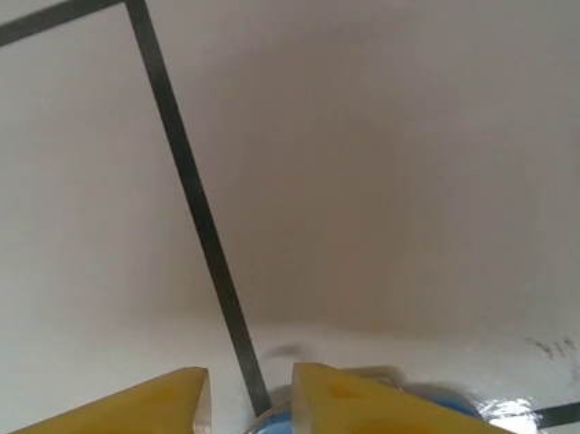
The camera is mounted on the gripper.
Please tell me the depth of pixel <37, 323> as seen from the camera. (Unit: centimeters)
11
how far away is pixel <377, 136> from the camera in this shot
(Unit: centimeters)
10
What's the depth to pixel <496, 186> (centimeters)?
10
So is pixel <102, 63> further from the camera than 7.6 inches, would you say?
no
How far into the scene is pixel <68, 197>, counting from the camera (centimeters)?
11
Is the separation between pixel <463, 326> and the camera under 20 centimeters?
yes
